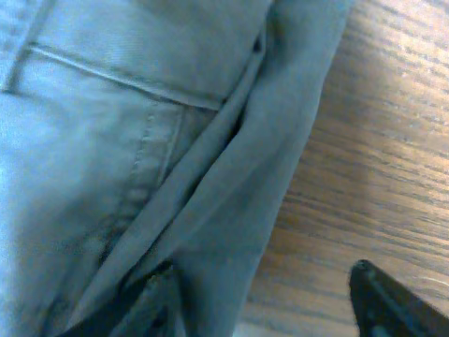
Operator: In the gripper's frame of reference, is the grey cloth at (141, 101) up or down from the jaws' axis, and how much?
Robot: Up: 4.9 cm
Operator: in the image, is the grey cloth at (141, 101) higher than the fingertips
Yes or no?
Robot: Yes
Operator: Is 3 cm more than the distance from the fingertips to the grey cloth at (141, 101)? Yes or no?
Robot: No
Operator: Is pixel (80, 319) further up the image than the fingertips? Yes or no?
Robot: No
